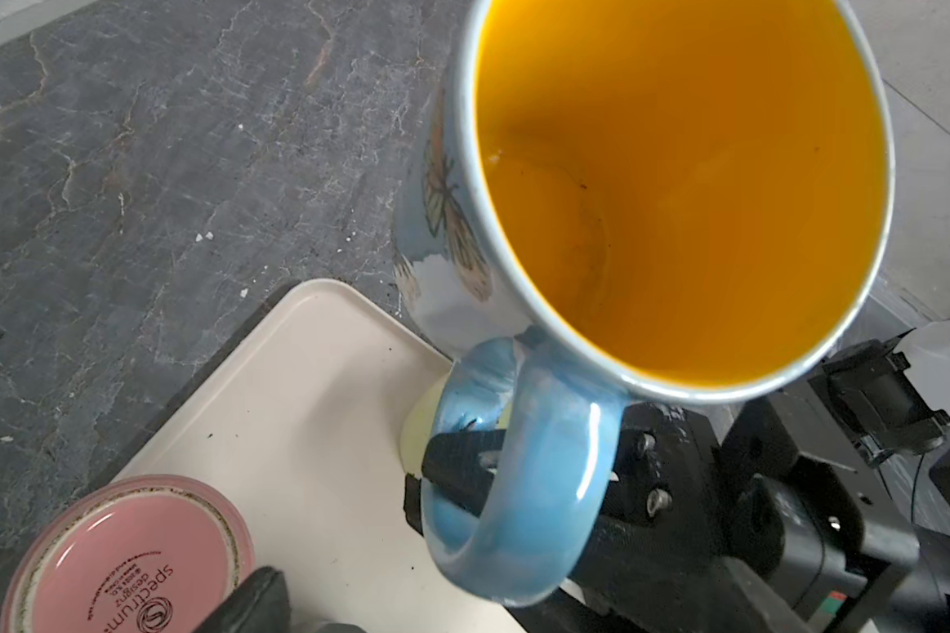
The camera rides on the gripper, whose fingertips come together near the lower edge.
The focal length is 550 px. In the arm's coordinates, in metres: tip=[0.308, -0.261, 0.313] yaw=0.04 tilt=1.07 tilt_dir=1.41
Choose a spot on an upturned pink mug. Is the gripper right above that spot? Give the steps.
Upturned pink mug: at (123, 593)
Going straight down, the gripper lands at: (495, 602)
Offset right in the picture ≈ -0.092 m
Offset up in the picture ≈ 0.015 m
Picture right, in the arm's axes = (cos(yaw), sin(yaw)) = (cos(0.04), sin(0.04)) = (0.999, 0.040)
Picture up, in the arm's axes = (-sin(yaw), cos(yaw)) = (-0.040, 0.999)
Move = offset right × picture right + offset up × picture up = -0.092 × (0.999, 0.040) + 0.015 × (-0.040, 0.999) = (-0.093, 0.011) m
Target = tip + move = (0.308, -0.261) + (-0.093, 0.011) = (0.215, -0.250) m
Distance to move = √((-0.093)² + 0.011²) = 0.094 m
Lined up (within 0.02 m)? 0.094 ≥ 0.02, so no
